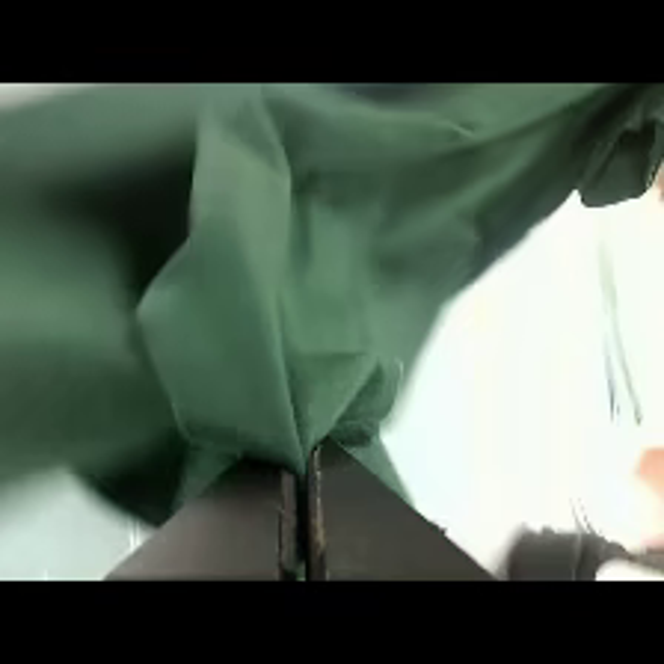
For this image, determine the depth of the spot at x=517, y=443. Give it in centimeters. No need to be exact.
75 cm
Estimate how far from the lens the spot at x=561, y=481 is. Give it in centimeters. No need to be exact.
80 cm
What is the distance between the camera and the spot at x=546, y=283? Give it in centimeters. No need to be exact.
84 cm
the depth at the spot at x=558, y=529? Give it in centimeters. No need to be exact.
73 cm
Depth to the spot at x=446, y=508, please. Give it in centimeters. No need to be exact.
66 cm
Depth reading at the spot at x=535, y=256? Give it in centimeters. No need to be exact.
83 cm
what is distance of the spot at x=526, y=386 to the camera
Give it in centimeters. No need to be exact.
78 cm
